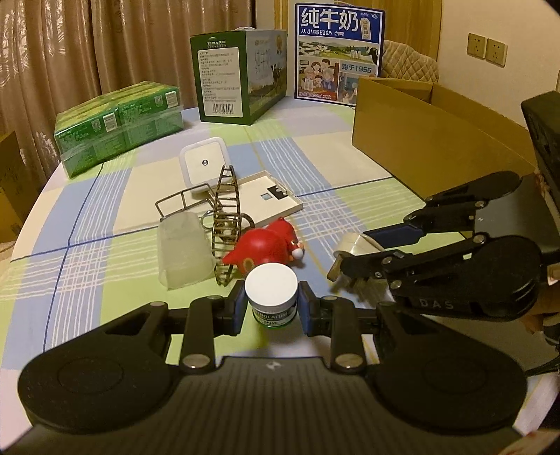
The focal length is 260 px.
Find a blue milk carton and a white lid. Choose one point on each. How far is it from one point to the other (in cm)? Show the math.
Blue milk carton: pixel (337, 52), depth ≈ 54.0 cm
White lid: pixel (271, 292), depth ≈ 13.8 cm
Gap in the image plane ≈ 49.2 cm
Depth gap = 54.0 - 13.8 = 40.2 cm
Distance = √(gap in the image plane² + depth gap²) = √(49.2² + 40.2²) = 63.5 cm
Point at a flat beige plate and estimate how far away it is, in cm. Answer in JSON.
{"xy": [265, 201], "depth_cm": 32.0}
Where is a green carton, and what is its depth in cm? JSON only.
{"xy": [238, 77], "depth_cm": 44.6}
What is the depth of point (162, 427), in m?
0.037
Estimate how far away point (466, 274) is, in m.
0.101
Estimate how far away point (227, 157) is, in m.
0.320
